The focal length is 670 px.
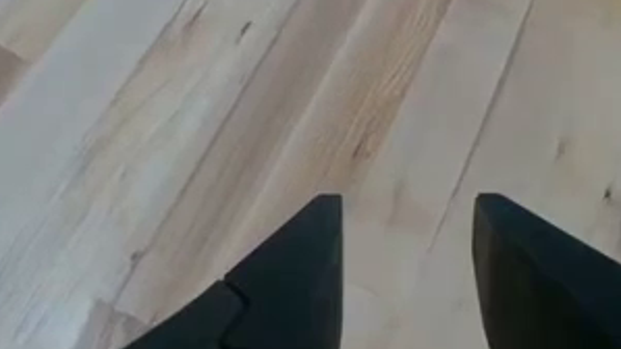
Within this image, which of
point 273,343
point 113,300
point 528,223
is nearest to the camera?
point 273,343

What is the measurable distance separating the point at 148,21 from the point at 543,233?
0.31m

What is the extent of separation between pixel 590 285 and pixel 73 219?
0.29 m

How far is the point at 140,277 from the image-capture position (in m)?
0.32

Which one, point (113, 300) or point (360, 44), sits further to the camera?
point (360, 44)

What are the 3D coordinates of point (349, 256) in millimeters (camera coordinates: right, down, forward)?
(20, 39, 331)

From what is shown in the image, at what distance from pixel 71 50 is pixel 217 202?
0.365ft

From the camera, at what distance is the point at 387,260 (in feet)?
1.09

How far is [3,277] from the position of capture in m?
0.31

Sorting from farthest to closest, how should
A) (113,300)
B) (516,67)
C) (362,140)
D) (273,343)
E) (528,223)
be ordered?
1. (516,67)
2. (362,140)
3. (113,300)
4. (528,223)
5. (273,343)

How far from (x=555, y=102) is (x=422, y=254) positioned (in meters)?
0.12

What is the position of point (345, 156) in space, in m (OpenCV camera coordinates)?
(0.019, -0.010, 0.348)

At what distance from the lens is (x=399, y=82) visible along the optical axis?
367mm

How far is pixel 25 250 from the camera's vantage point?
31.5 cm

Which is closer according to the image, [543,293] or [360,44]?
[543,293]

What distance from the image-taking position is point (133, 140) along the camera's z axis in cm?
33.8

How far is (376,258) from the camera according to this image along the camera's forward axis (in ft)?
1.09

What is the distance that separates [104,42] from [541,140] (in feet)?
0.79

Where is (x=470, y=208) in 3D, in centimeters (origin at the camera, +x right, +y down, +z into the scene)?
(8.3, 1.7, 34.6)

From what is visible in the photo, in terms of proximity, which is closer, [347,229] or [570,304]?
[570,304]

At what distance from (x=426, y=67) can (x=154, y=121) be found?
0.15m

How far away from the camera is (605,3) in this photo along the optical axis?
0.40 meters

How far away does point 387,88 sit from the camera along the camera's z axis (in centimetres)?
36.5
